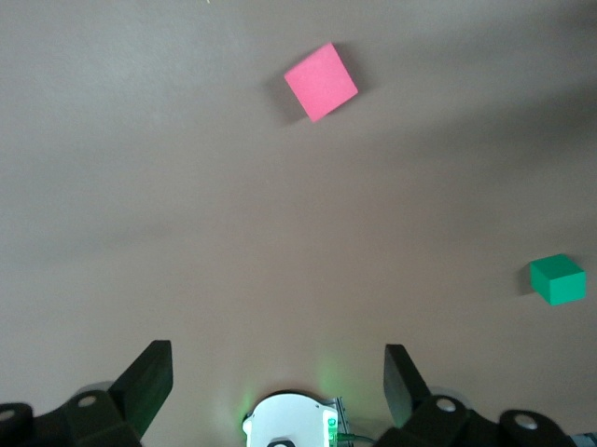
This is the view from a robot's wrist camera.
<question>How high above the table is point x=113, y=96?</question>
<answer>It's 0.0 centimeters up.</answer>
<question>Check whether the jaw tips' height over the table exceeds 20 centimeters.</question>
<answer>Yes.</answer>
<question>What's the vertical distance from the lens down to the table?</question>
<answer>It's 47.5 centimeters up.</answer>
